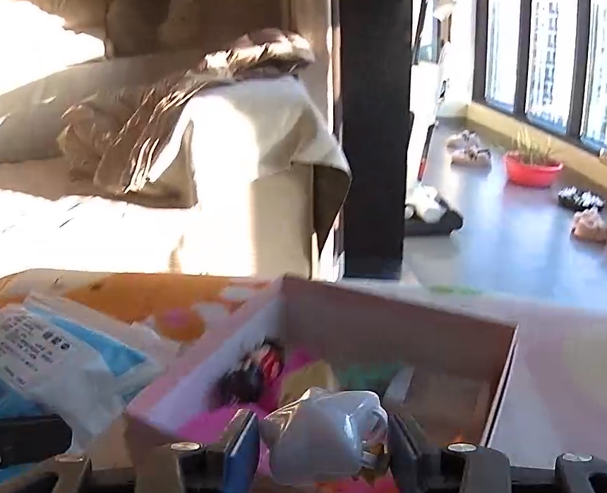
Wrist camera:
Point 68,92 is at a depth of 1.44 m.
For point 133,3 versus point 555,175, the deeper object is point 555,175.
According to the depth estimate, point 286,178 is 1.03 m from the camera.
